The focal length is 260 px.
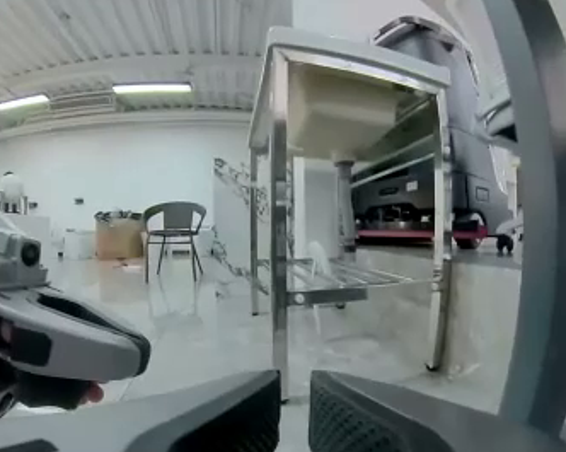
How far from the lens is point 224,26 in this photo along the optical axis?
2768 millimetres

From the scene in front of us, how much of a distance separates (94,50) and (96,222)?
8.359 feet

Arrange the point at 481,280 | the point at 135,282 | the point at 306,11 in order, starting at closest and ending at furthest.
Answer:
1. the point at 481,280
2. the point at 306,11
3. the point at 135,282

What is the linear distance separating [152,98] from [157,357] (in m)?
4.79

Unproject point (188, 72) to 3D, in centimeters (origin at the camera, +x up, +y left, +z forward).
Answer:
(224.9, 139.0, 341.4)

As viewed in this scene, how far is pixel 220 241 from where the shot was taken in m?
1.47

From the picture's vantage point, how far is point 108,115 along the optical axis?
407.7cm

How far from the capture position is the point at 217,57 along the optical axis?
3320 millimetres

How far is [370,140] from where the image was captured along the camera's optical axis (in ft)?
2.29

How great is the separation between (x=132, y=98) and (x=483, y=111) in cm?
511.9

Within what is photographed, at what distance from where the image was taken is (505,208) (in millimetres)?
938

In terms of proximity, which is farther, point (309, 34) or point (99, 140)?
point (99, 140)

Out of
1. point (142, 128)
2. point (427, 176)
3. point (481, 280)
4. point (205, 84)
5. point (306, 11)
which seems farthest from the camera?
point (142, 128)

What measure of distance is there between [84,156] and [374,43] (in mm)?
5111

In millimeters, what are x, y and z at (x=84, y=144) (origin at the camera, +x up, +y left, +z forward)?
(1576, 3700, 4114)

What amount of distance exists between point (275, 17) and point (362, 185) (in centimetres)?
243.5

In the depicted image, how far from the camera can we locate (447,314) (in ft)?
1.82

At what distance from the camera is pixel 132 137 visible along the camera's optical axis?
4307 millimetres

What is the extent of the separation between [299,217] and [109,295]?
1.27 meters

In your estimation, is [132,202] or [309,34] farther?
[132,202]

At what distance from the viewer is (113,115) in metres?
4.11

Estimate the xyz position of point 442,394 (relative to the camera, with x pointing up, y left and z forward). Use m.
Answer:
(-0.378, -0.358, 0.446)

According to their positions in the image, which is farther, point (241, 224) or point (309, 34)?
point (241, 224)
